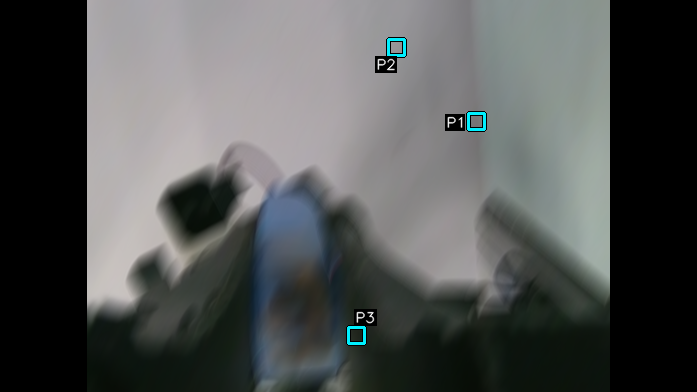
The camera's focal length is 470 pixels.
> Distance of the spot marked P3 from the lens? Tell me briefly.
The depth is 0.091 meters.
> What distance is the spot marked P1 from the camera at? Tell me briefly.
Somewhere near 0.745 meters.
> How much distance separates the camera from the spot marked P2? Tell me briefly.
Roughly 0.720 meters from the viewpoint.
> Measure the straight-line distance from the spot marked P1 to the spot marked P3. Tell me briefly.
Roughly 0.697 meters in a straight line.
